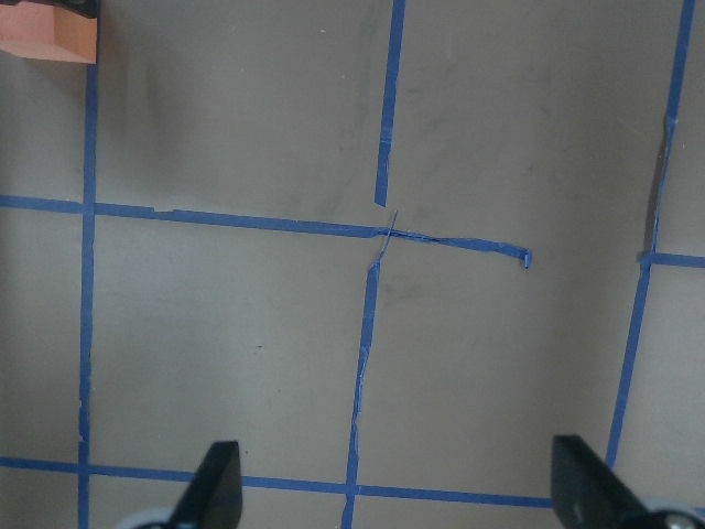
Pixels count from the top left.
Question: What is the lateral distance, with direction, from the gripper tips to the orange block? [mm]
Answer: 236 to the left

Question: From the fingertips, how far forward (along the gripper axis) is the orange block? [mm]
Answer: 212

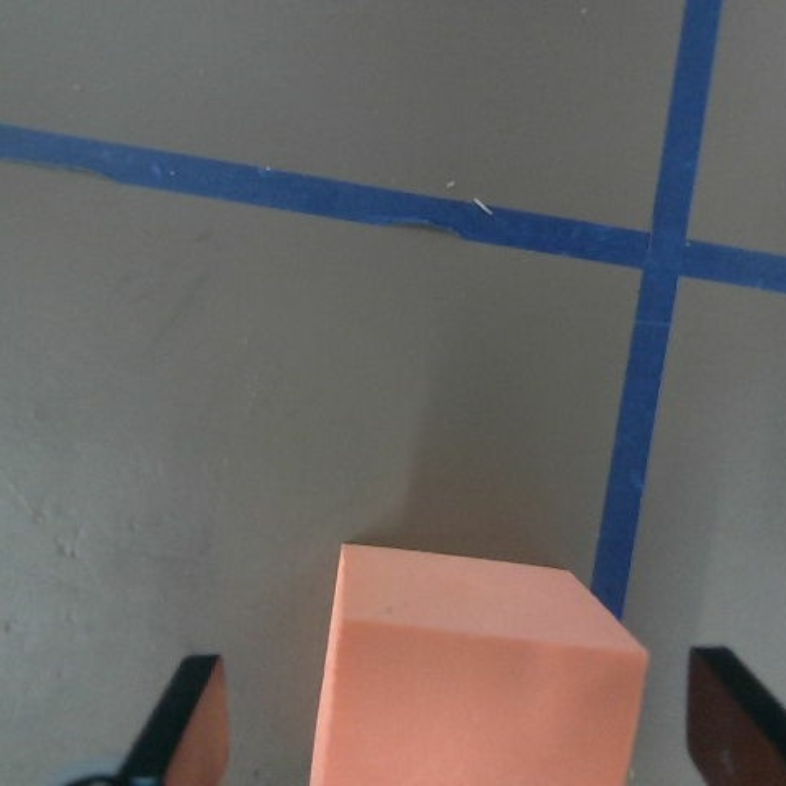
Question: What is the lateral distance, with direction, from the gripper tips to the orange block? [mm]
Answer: 5 to the right

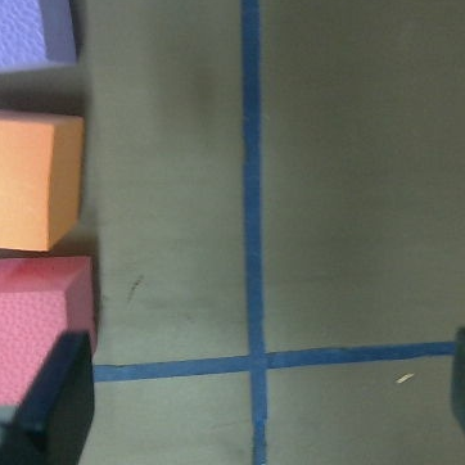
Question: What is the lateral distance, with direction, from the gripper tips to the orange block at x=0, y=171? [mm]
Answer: 116 to the left

